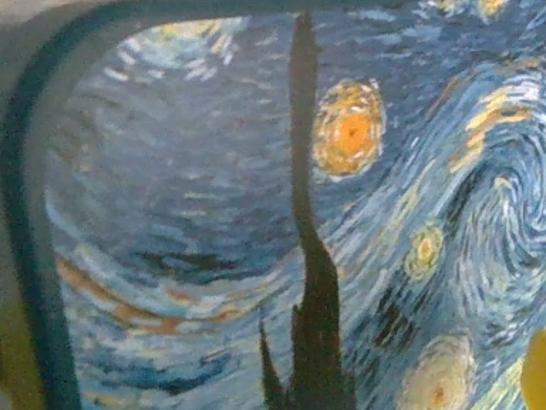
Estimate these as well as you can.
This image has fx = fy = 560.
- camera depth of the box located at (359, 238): 0.08 m
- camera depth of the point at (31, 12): 0.11 m
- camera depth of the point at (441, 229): 0.09 m
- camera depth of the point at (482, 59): 0.08 m
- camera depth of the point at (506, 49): 0.09 m
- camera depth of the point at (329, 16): 0.07 m
